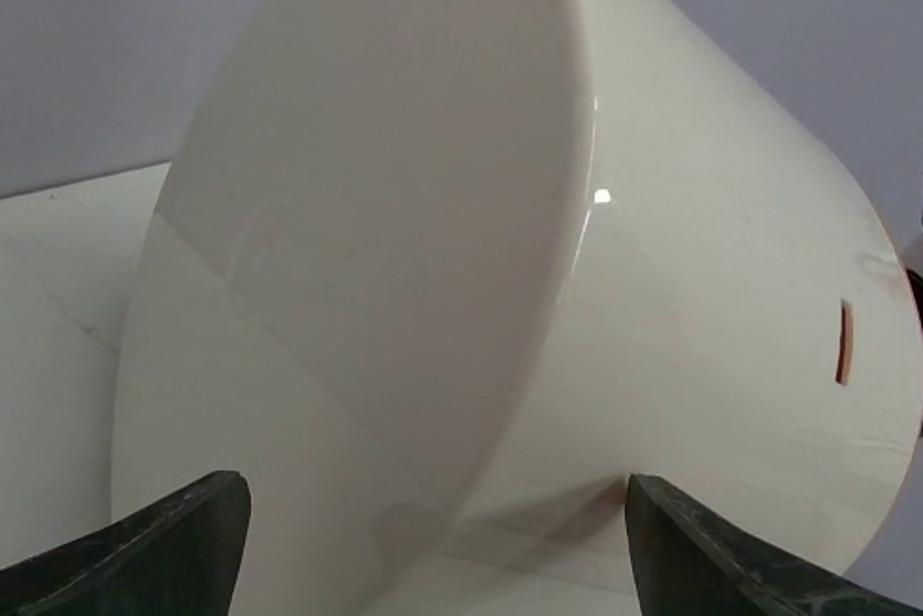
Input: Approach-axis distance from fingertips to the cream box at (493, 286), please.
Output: 0.019 meters
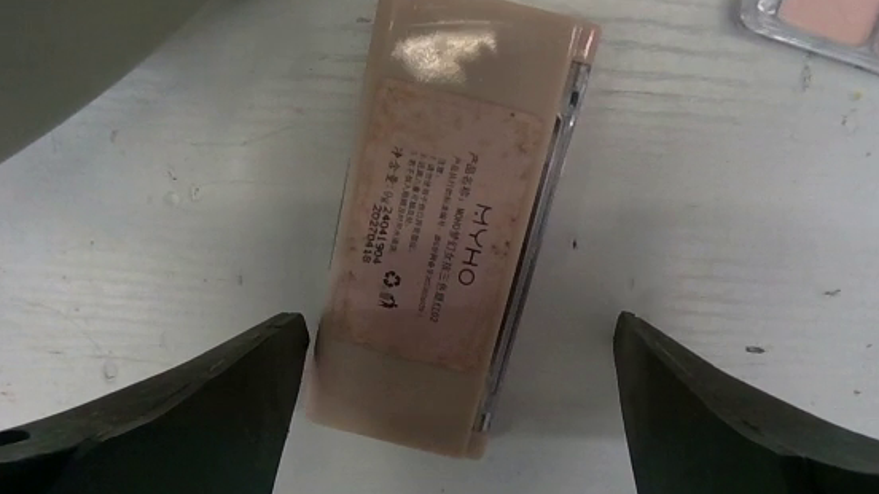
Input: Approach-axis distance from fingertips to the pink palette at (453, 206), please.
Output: 0.014 meters
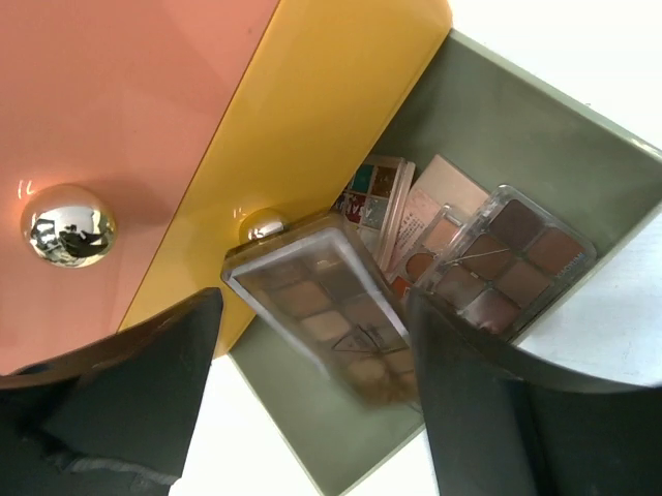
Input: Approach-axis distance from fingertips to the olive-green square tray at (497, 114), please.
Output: 0.080 meters
